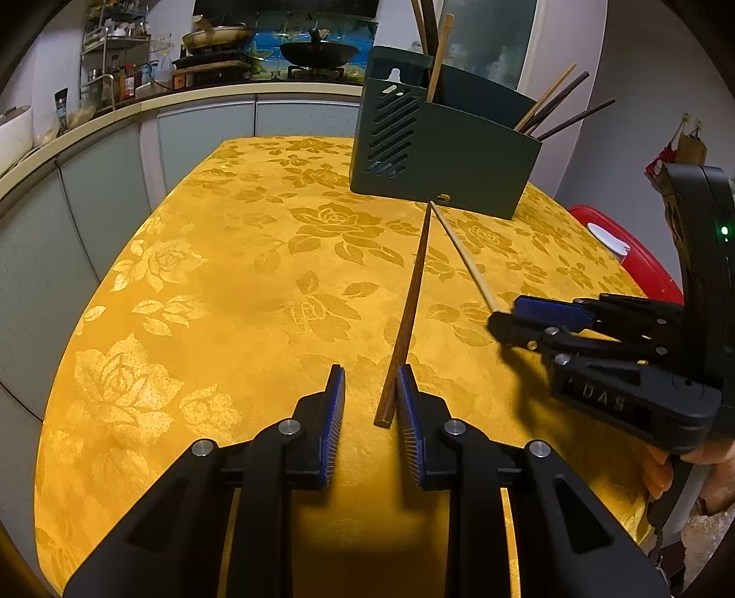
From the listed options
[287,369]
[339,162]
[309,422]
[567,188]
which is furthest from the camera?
[567,188]

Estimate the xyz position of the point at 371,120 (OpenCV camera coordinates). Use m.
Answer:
(0.004, -0.178, 0.232)

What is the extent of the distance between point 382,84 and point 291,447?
281mm

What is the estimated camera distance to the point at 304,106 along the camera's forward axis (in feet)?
2.420

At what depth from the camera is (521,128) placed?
25.5 cm

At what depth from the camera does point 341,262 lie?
197mm

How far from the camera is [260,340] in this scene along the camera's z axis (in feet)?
0.459

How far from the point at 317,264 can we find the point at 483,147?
0.717ft

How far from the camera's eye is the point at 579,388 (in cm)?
8.3

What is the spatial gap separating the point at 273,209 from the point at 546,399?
26.1 centimetres

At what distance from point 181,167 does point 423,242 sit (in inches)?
38.84

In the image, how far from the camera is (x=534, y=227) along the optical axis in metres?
0.324

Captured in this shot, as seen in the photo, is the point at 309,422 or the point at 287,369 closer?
the point at 309,422

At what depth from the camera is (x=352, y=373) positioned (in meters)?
0.136

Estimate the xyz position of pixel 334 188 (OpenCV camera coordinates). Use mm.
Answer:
(-36, -127, 290)

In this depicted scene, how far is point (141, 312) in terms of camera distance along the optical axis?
5.31 inches

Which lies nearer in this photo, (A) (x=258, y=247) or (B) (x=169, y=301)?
(B) (x=169, y=301)

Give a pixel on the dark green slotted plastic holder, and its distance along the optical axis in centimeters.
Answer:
(441, 157), 26.1 centimeters

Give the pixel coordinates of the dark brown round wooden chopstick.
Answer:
(409,318)

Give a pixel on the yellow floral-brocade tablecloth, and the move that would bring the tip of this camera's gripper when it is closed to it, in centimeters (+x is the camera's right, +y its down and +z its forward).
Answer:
(221,285), offset (-9.2, -4.7, 3.2)
